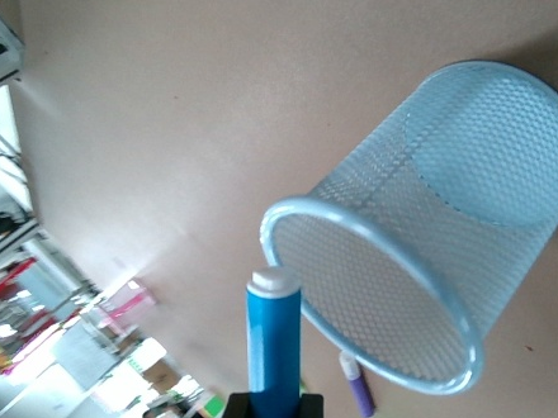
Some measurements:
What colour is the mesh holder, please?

The mesh holder is light blue.

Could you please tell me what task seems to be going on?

Possibly putting markers into a mesh holder.

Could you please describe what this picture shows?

A gripper holds a pen-like object with a white end above a plain tabletop, where a mesh holder lies on its side near another similar object, with a cluttered room blurred in the background.

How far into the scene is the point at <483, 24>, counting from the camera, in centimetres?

17.4 cm.

